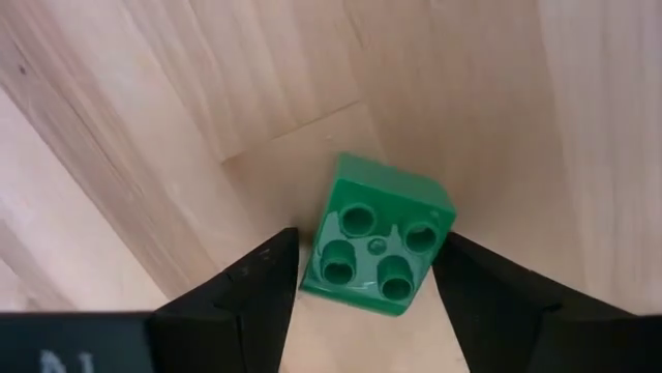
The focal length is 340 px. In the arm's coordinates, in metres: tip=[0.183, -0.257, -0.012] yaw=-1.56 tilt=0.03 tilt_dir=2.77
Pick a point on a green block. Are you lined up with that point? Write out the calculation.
Green block: at (378, 237)
Where the gripper would land: (364, 248)
Offset right in the picture: about 0.002 m
Offset up in the picture: about 0.014 m
Picture right, in the arm's axes = (cos(yaw), sin(yaw)) = (cos(-1.56), sin(-1.56)) = (0.011, -1.000)
Picture up, in the arm's axes = (-sin(yaw), cos(yaw)) = (1.000, 0.011)
Move = offset right * picture right + offset up * picture up = 0.002 * (0.011, -1.000) + 0.014 * (1.000, 0.011) = (0.014, -0.002) m
Target = tip + move = (0.183, -0.257) + (0.014, -0.002) = (0.197, -0.259) m
Length of the move = sqrt(0.014^2 + (-0.002)^2) = 0.014 m
Lined up (within 0.02 m)? 0.014 < 0.02, so yes
